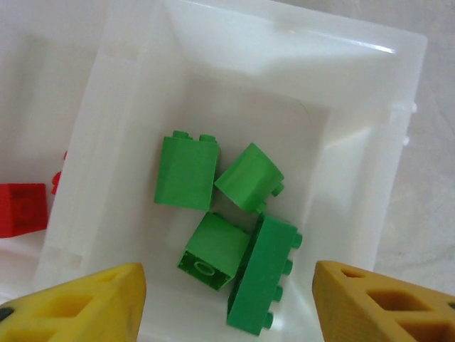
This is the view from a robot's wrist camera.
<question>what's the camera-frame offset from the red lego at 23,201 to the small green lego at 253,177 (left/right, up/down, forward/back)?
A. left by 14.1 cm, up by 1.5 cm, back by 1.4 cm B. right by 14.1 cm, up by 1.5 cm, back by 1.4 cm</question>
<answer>B</answer>
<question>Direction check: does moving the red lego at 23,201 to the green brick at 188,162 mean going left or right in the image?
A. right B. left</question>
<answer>A</answer>
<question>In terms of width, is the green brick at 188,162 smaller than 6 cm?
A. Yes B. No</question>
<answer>A</answer>
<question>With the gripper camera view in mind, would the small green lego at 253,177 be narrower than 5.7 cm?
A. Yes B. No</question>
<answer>A</answer>
